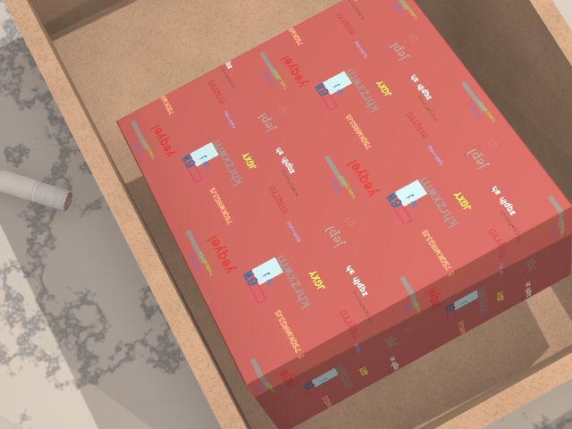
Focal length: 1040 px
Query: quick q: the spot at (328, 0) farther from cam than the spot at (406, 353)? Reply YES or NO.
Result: YES.
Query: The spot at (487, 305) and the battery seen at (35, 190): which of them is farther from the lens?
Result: The battery seen at (35, 190).
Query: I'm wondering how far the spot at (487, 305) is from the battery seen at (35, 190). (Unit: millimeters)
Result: 308 millimetres.
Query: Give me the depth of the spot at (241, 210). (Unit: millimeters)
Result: 586 millimetres.
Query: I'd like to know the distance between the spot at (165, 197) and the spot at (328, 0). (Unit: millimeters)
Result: 224 millimetres.
